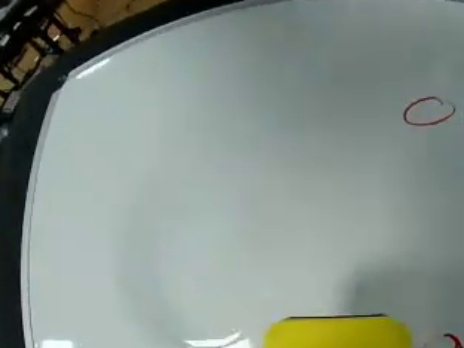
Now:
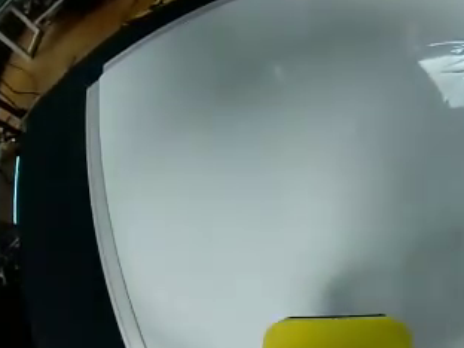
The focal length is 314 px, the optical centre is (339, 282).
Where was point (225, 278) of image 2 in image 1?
[71, 314]
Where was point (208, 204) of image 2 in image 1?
[73, 253]
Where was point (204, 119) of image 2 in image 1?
[91, 173]
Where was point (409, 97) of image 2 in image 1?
[235, 193]
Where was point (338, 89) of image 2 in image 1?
[178, 171]
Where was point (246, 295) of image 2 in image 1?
[79, 331]
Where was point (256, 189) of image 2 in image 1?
[98, 254]
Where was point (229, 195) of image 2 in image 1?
[84, 251]
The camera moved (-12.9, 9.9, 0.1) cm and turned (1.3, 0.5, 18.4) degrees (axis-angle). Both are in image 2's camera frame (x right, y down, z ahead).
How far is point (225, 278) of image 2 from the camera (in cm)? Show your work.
Same point in image 1: (71, 314)
Lens distortion: too large to triangulate
Depth by eye ≈ 17.8 cm
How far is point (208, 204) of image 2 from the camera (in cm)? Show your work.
Same point in image 1: (73, 253)
Lens distortion: too large to triangulate
Depth by eye ≈ 18.1 cm
